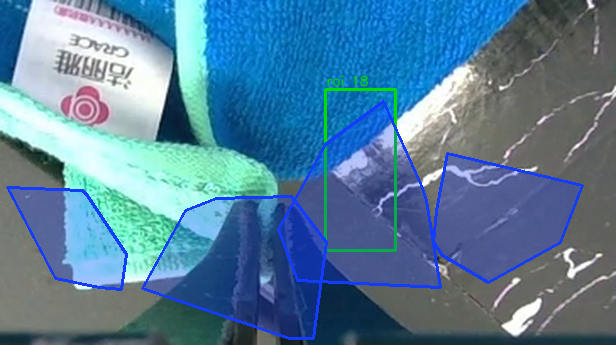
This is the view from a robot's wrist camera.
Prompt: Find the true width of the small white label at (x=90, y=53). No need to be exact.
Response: 30 mm

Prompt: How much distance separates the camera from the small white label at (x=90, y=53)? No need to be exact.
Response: 129 mm

